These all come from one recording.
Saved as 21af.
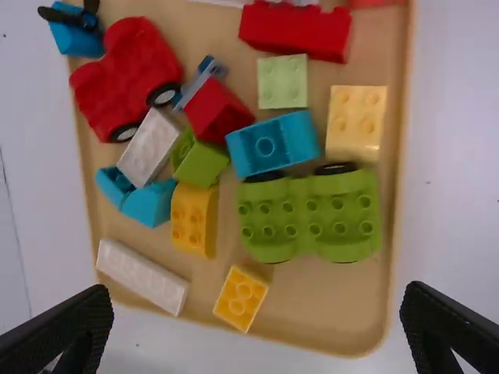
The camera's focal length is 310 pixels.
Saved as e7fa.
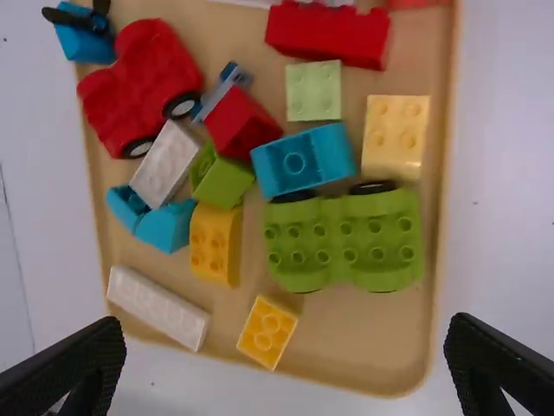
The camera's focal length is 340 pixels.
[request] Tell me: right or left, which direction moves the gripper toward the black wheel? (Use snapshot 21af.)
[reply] left
